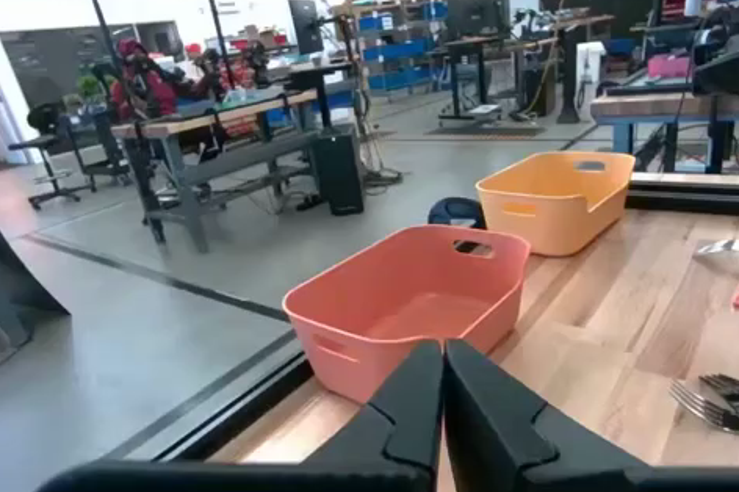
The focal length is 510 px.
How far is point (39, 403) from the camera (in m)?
2.03
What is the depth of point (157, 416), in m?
1.87
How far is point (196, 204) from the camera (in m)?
3.40
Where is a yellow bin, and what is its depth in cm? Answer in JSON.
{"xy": [559, 210], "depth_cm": 57.0}
